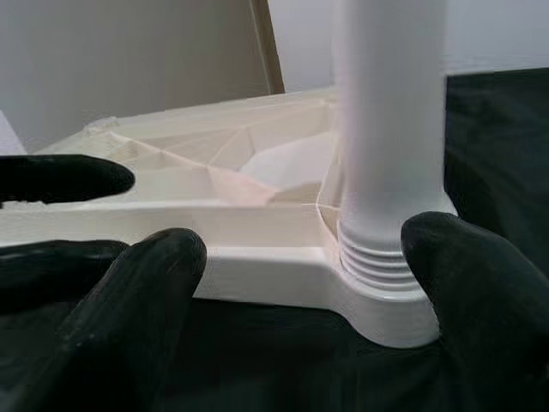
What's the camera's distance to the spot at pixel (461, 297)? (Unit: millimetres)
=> 72
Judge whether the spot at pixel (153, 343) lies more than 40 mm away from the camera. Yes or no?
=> yes
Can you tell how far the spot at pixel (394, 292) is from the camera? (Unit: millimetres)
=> 154
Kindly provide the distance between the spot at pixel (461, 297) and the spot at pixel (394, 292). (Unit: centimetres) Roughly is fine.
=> 9
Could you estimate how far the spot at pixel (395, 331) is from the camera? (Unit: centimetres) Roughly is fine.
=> 16
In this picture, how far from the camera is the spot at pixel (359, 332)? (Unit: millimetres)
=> 175
